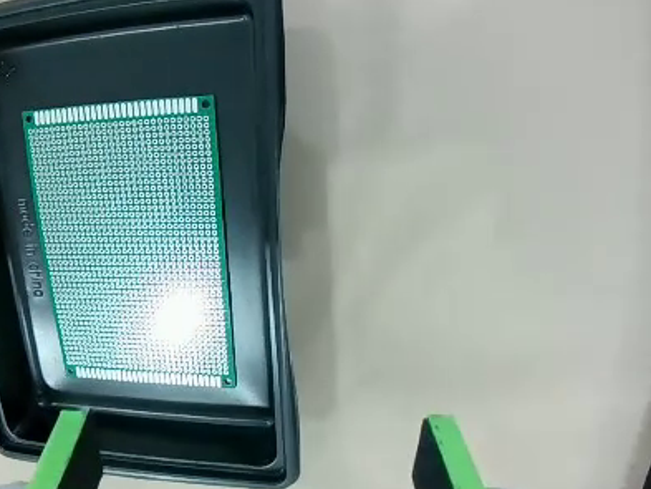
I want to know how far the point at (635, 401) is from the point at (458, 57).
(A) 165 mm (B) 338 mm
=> A
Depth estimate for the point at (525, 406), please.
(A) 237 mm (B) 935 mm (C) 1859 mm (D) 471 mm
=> A
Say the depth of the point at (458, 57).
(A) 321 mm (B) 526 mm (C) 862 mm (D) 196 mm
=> D
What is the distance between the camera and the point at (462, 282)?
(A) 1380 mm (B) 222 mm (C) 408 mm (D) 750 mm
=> B
